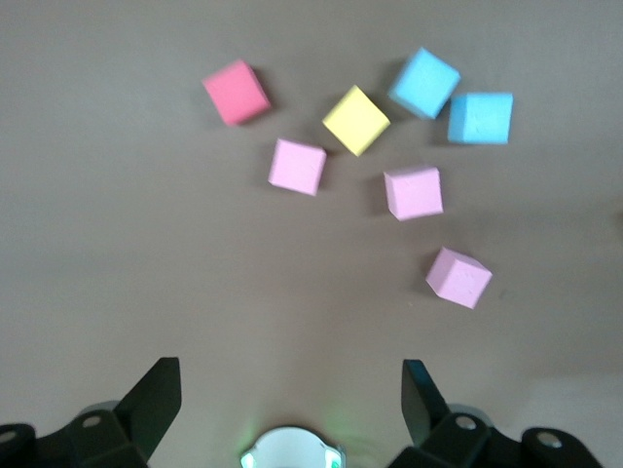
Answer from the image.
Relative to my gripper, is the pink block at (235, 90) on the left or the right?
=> left
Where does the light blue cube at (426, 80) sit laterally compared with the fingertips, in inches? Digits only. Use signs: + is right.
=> 6.0
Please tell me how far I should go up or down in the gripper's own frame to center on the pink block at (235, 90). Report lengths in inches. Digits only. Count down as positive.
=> -8.8
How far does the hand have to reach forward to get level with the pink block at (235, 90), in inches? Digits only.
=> 13.3
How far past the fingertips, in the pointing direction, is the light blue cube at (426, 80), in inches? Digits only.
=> 13.3
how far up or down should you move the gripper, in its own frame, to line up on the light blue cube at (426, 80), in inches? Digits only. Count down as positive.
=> -9.2
